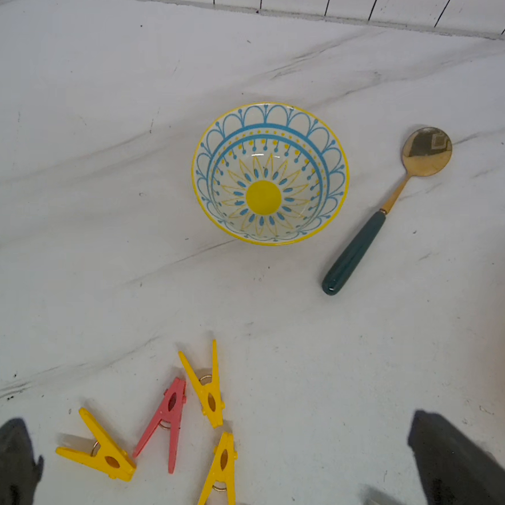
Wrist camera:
If the dark green handle were packed so it is in the same image column as the red clothespin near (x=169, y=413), would that mean pushing it left?
yes
Suppose an object were set at the exact midpoint of the red clothespin and the dark green handle. Would it show up left of the red clothespin in the image?
no
